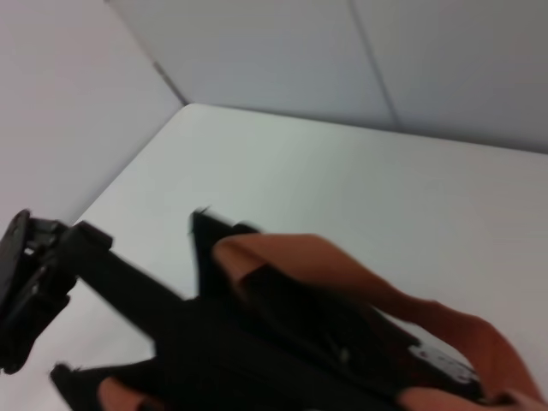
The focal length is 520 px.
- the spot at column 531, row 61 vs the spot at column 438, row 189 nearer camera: spot at column 531, row 61
